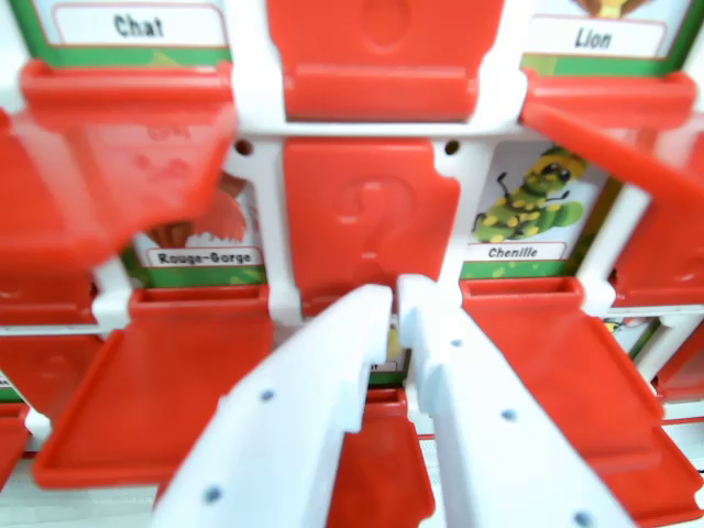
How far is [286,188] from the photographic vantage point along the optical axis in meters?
0.060

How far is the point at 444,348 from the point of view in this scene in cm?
5.3

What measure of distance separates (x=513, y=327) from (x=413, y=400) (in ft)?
0.131

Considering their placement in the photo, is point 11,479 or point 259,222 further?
point 11,479

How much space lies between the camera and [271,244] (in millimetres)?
69

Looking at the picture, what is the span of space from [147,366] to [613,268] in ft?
0.298

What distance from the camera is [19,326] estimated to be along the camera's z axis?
7.3cm

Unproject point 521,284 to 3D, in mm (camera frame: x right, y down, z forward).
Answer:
(36, 8, 82)

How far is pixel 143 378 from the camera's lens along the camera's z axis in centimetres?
6.2

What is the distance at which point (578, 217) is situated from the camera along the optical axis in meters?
0.077

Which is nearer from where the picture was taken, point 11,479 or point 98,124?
point 98,124

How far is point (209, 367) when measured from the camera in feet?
0.211

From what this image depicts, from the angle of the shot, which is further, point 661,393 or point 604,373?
point 661,393

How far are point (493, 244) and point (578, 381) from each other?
1.14 inches

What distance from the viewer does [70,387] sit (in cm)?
8.7

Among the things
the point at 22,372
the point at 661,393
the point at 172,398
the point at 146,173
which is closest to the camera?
the point at 146,173

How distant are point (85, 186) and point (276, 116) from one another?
0.025 m

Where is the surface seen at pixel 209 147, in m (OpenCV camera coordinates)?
(-0.016, -0.011, 0.042)

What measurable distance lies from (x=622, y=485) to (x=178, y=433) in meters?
0.098

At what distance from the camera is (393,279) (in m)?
0.073

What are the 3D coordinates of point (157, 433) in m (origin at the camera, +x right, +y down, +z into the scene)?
(-0.028, 0.026, 0.054)

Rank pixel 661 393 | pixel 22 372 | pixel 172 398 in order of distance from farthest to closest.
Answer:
pixel 661 393, pixel 22 372, pixel 172 398

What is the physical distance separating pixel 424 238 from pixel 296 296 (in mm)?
28
